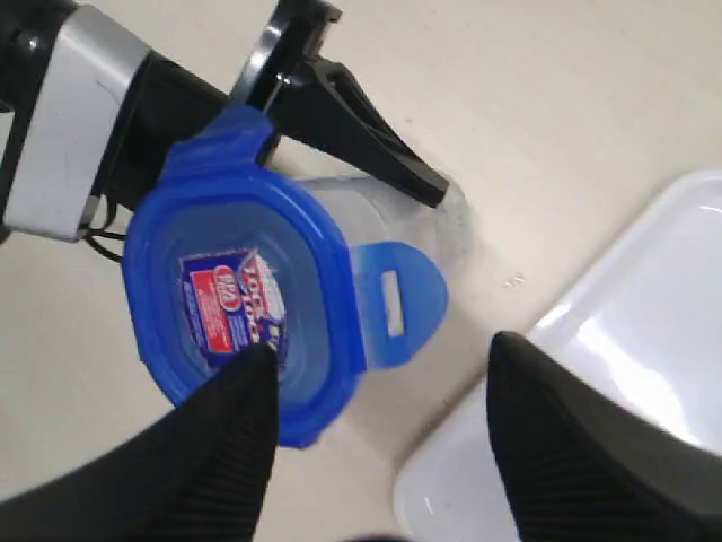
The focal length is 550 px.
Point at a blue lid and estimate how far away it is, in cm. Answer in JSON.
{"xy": [237, 260], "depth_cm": 15.1}
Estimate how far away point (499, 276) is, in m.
0.322
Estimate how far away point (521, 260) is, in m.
0.321
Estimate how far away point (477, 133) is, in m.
0.338
